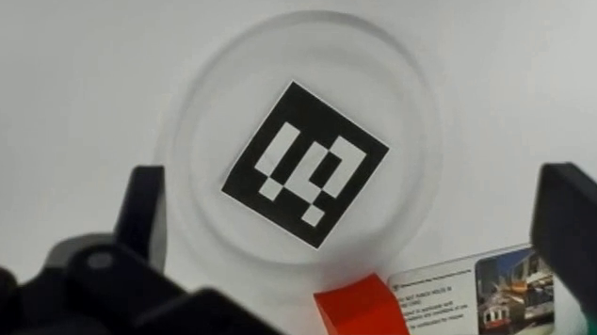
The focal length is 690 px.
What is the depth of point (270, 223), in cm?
30.3
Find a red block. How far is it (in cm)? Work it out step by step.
Pixel: (361, 311)
Edge pixels: (326, 328), (398, 303)
Size in the image = √((398 - 326)² + (328 - 303)²) = 76 px
True size ≈ 3.2 cm
Distance from the camera = focal length × true size / size in the image = 690 × 3.2 / 76 = 29.1 cm
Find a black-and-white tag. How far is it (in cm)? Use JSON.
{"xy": [305, 166], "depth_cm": 30.0}
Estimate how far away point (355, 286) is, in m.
0.309
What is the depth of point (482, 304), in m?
0.332
